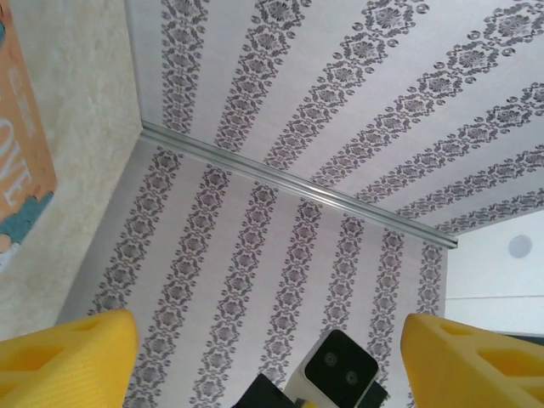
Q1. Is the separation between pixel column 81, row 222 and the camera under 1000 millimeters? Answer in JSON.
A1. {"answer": true}

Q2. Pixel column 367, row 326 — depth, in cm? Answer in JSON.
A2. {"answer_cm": 88.5}

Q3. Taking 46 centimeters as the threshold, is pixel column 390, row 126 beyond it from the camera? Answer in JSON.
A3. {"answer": true}

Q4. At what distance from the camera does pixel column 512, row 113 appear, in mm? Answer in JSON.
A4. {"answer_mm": 530}

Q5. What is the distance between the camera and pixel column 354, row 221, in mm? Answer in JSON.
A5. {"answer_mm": 956}

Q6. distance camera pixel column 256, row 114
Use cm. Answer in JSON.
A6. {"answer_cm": 70.1}

